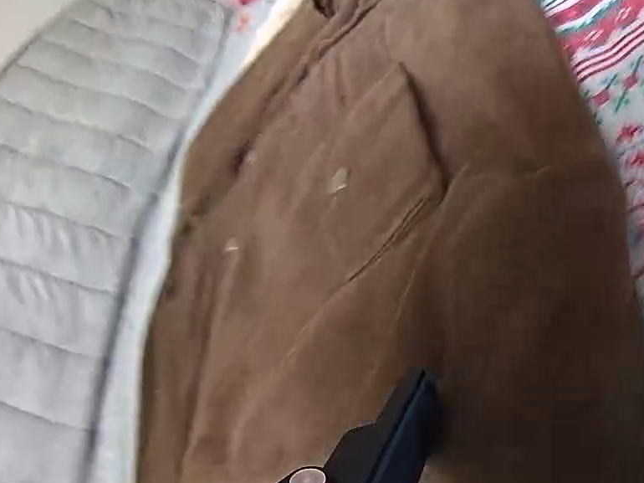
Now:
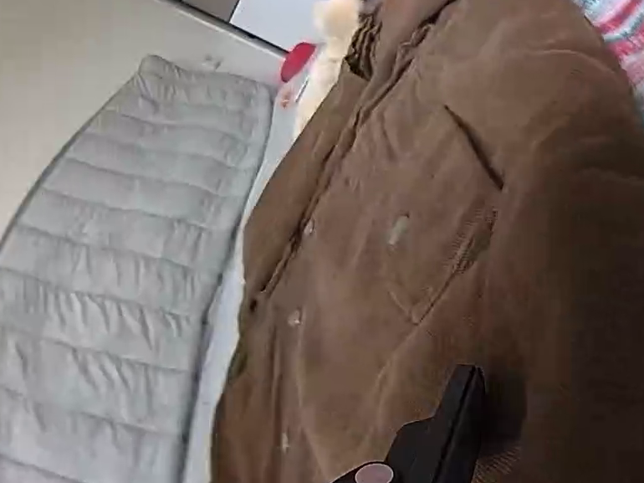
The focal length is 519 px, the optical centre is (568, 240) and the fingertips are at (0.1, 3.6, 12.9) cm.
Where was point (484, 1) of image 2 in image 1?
out of view
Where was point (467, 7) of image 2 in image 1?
out of view
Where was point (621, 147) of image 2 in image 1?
[568, 144]
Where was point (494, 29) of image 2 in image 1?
out of view
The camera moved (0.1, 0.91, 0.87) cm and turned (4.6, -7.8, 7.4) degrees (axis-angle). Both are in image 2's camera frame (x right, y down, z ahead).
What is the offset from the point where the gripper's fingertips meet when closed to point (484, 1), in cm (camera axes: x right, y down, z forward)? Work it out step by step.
Same point in image 1: out of view, so can't triangulate
Depth ≈ 26.0 cm
Right of the camera ≈ -4.6 cm
Down from the camera ≈ -13.1 cm
Offset = (right, down, depth) - fingertips = (-4.6, -13.1, 26.0) - (0.1, 3.6, 12.9) = (-4.7, -16.7, 13.1) cm
Would the fingertips close on that exact spot? no
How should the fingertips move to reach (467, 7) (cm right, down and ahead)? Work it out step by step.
Same point in image 1: out of view, so can't triangulate
Depth ≈ 27.4 cm
Right of the camera ≈ -5.8 cm
Down from the camera ≈ -13.4 cm
Offset = (right, down, depth) - fingertips = (-5.8, -13.4, 27.4) - (0.1, 3.6, 12.9) = (-5.9, -17.0, 14.5) cm
Would the fingertips close on that exact spot? no
